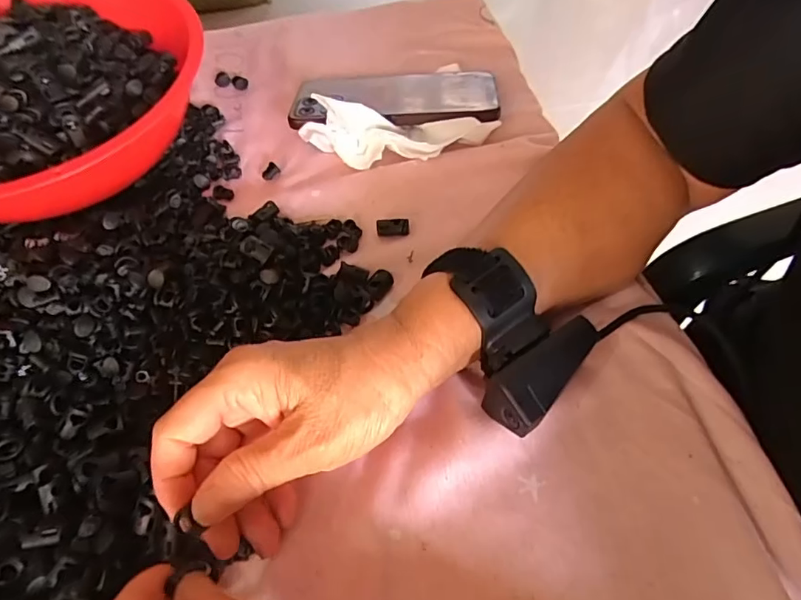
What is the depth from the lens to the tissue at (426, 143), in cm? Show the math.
Opposite edges: (312, 94), (499, 124)
True span across the view ≈ 13.7 cm
Span in pixels = √((499 − 312)² + (124 − 94)²) = 189 px
Focal length ≈ 500 px
Depth = focal length × true span ÷ span in pixels = 500 × 13.7 ÷ 189 = 36.2 cm
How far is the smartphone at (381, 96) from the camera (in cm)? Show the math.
Opposite edges: (290, 106), (498, 94)
True span across the view ≈ 16.5 cm
Span in pixels = √((498 − 290)² + (106 − 94)²) = 208 px
Depth = focal length × true span ÷ span in pixels = 500 × 16.5 ÷ 208 = 39.7 cm
